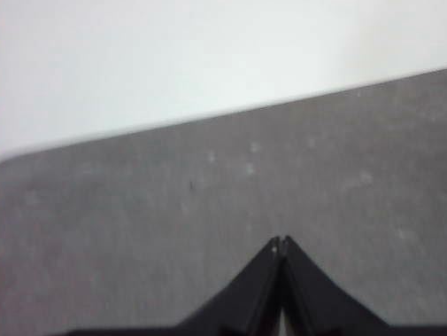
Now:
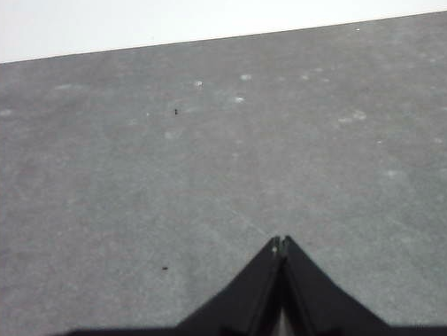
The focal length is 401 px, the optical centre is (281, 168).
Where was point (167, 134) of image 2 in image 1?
[184, 209]
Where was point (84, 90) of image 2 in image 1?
[106, 172]
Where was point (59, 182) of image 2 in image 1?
[83, 263]
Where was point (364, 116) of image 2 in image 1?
[371, 178]
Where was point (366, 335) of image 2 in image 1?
on the gripper
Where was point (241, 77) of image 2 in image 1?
[251, 149]
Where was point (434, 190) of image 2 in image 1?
[445, 247]
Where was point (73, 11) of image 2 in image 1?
[95, 101]
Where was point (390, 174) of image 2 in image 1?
[401, 234]
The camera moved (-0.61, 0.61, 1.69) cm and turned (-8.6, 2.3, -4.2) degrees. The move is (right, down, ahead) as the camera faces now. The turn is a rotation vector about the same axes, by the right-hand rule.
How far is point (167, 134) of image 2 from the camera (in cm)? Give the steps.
Same point in image 1: (184, 209)
Lens distortion: small
Corrected for the turn = (184, 209) rotated by (8.6, -2.3, 4.2) degrees = (167, 141)
Parallax in y = 141 - 134 = 7 px, too small to triangulate
Depth by eye ~ 43.0 cm
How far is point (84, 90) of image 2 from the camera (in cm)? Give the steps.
Same point in image 1: (106, 172)
Lens distortion: small
Corrected for the turn = (106, 172) rotated by (8.6, -2.3, 4.2) degrees = (87, 97)
Parallax in y = 97 - 90 = 7 px, too small to triangulate
Depth by eye ~ 54.2 cm
